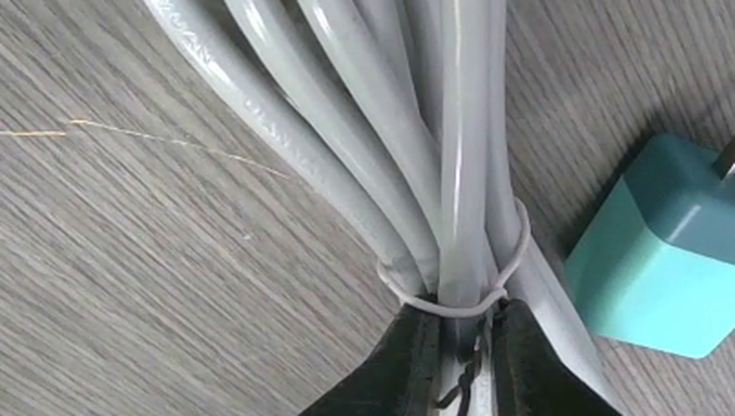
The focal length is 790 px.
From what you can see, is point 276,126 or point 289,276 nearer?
point 276,126

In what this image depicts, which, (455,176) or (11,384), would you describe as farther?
(11,384)

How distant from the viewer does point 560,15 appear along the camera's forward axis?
15.7 centimetres

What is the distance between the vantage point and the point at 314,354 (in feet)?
0.701

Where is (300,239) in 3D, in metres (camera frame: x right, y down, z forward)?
(-0.015, 0.008, 0.190)

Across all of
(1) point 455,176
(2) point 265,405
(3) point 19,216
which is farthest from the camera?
(2) point 265,405

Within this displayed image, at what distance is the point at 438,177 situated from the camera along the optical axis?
0.401 feet

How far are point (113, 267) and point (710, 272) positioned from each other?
0.447 ft

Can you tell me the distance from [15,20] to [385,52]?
0.255 ft

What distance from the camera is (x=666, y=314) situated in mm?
178

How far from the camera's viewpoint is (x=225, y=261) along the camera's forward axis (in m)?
0.192

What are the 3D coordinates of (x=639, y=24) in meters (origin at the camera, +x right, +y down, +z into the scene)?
(0.057, -0.038, 0.159)

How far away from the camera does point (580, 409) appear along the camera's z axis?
0.281 ft

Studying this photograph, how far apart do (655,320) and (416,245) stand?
0.082m

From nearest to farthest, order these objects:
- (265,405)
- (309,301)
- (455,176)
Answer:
(455,176) < (309,301) < (265,405)

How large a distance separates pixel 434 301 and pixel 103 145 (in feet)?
0.269

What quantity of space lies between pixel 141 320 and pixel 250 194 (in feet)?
0.155

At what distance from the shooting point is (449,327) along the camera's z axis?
128mm

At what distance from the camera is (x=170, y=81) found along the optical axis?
163 millimetres

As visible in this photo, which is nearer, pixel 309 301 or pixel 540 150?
pixel 540 150

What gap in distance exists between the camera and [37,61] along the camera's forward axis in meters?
0.159

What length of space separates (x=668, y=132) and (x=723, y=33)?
0.084 ft

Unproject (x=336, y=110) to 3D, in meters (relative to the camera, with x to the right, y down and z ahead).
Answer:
(-0.004, -0.014, 0.117)
